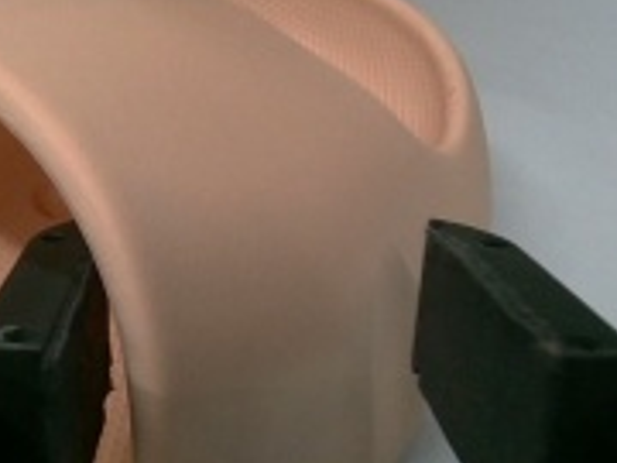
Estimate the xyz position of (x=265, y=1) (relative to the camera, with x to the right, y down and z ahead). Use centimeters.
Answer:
(-1.1, -5.8, 18.7)

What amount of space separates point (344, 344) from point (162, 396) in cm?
3.3

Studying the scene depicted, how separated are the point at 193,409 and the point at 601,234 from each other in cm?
13.4

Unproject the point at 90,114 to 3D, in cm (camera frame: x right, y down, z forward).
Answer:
(-2.6, -1.4, 8.5)

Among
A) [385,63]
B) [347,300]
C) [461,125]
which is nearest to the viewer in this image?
[347,300]

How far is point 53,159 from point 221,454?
39mm

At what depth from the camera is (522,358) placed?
7.5cm

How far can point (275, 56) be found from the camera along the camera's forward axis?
106 millimetres

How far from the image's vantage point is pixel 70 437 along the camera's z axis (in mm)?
71

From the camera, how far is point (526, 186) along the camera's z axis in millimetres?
198

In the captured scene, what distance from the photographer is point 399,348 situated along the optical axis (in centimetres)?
10.2

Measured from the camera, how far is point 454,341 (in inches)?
3.53

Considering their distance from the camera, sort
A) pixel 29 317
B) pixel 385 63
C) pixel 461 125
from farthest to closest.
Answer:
pixel 385 63 > pixel 461 125 > pixel 29 317

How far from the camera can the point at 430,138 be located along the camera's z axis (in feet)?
0.508

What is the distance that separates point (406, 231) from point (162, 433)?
0.156 ft

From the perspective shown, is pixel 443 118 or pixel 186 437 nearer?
pixel 186 437

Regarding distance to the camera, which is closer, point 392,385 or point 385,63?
point 392,385

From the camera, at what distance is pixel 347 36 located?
7.12 inches

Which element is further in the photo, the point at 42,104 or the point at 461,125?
the point at 461,125

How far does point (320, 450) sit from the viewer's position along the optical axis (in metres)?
0.105

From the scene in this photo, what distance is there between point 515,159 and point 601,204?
0.023m

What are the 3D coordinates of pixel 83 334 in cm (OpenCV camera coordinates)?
(-2.4, 1.1, 7.6)

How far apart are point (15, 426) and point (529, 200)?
0.504ft
